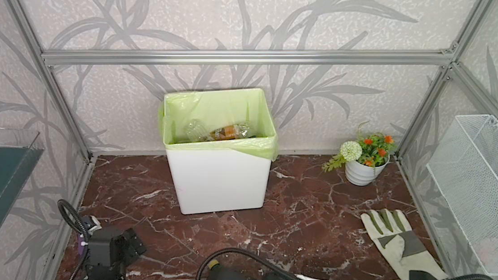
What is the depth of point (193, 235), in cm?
102.3
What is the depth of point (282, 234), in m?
1.022
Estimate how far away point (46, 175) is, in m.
1.039
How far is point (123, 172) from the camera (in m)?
1.192
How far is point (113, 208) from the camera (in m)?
1.089
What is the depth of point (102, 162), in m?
1.222
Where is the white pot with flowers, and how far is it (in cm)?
(362, 159), 104.7 cm
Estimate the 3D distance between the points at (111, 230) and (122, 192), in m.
0.509
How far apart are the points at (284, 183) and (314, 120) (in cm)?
25.3
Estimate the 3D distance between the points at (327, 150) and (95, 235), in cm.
94.5
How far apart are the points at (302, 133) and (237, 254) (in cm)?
71.9
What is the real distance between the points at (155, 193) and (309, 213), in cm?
51.8
